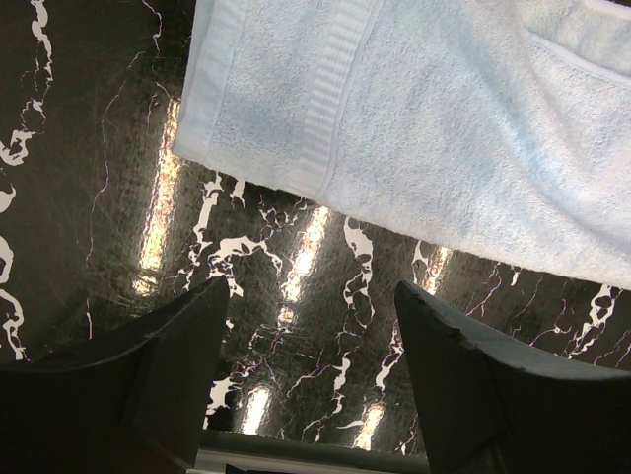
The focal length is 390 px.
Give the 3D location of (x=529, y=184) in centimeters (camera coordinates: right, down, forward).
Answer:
(13.6, -3.6, 24.4)

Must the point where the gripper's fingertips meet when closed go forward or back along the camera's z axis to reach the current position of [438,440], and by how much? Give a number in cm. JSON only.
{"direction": "back", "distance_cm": 4.7}

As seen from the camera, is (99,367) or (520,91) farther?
(520,91)

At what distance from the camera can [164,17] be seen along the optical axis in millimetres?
200

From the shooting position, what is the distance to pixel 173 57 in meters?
0.21

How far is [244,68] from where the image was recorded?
7.72 inches

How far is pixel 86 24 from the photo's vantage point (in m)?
0.20

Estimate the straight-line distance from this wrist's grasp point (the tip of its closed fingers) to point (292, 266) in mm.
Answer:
110

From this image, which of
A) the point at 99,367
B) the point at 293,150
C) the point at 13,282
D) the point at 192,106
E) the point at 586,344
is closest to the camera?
the point at 99,367

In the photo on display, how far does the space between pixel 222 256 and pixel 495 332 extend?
188mm

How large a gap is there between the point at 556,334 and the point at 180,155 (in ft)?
1.03

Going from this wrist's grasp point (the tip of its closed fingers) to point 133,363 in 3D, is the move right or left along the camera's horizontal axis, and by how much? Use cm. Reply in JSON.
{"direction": "left", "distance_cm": 3.3}

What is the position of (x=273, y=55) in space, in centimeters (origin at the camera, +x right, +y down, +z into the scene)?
(-2.3, -9.8, 20.4)

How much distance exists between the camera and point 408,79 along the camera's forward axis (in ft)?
0.73

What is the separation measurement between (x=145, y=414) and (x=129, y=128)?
0.599 ft

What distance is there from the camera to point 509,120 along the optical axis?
0.758ft

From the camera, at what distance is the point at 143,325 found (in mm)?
95

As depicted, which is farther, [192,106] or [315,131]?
[315,131]

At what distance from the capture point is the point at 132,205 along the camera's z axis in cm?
22.9

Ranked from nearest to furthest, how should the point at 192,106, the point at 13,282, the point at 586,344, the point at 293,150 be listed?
the point at 192,106
the point at 293,150
the point at 13,282
the point at 586,344

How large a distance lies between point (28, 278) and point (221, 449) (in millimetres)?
189

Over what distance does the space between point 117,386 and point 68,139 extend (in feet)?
0.64

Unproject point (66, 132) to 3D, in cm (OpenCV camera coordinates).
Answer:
(-13.9, -6.0, 21.1)

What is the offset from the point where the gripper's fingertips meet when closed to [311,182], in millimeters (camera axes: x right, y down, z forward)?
(-1, -52, 68)

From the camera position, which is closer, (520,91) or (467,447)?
(467,447)

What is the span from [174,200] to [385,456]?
10.83 inches

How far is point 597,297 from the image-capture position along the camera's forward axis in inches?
12.08
